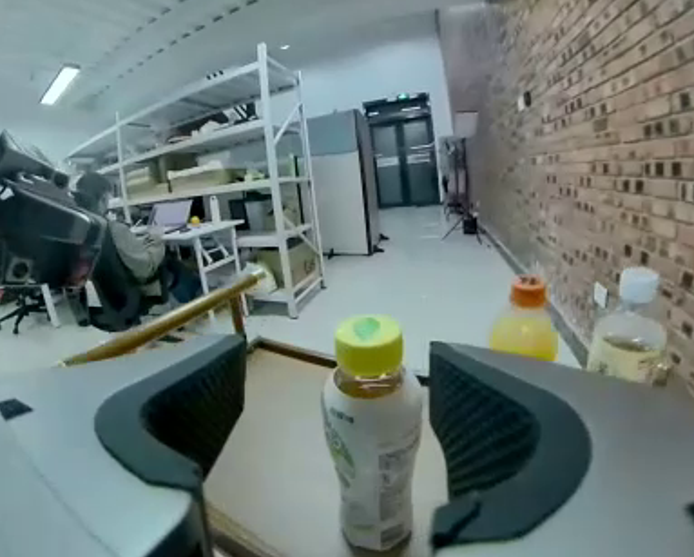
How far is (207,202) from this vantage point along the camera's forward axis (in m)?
1.97

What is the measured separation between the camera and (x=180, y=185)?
2.04 m

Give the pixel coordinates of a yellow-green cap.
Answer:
(370, 347)

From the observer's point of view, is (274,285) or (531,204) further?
(274,285)

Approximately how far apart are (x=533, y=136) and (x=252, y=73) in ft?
6.91

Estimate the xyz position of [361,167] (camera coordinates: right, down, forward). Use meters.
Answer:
(0.173, -1.274, 2.970)

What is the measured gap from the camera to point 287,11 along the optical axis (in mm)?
1806

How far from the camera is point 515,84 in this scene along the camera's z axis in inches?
59.77

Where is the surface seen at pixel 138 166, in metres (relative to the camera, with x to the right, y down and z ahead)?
(-2.233, -1.069, 2.287)

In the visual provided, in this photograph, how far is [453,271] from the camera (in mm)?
2535

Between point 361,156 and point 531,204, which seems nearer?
point 531,204

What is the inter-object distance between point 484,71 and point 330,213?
7.898ft

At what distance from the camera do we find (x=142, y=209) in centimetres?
217.9

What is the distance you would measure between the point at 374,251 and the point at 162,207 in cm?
236.8

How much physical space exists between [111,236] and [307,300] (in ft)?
5.18

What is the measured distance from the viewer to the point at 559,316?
4.660 ft

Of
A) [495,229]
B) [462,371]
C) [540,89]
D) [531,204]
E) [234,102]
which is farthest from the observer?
[495,229]

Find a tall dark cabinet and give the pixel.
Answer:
(408, 151)

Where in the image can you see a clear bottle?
(627, 329)

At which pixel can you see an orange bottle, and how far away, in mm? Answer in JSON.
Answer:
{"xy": [524, 318], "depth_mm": 211}

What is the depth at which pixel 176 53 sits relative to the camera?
7.377 ft
